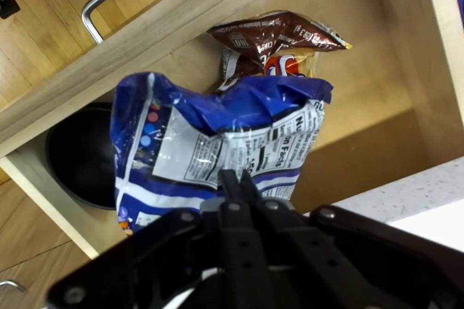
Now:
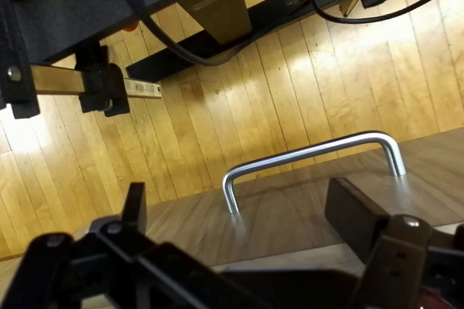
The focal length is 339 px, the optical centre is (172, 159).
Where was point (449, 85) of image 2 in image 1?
out of view
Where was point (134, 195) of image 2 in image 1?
on the gripper
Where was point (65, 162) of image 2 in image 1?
[15, 84]
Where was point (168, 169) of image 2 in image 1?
hidden
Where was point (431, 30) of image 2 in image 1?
out of view
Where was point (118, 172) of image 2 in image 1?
hidden
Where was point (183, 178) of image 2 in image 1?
hidden
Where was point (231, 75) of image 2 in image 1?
out of view
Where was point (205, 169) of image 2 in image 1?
hidden
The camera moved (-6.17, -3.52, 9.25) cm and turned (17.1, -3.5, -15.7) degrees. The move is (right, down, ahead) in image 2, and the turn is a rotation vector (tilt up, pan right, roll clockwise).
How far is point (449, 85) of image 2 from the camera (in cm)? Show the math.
In image 1: out of view, so can't triangulate
Depth ~ 79.5 cm
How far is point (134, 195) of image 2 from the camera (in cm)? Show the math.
In image 1: it moves with the camera, so can't triangulate
Depth ~ 14.3 cm
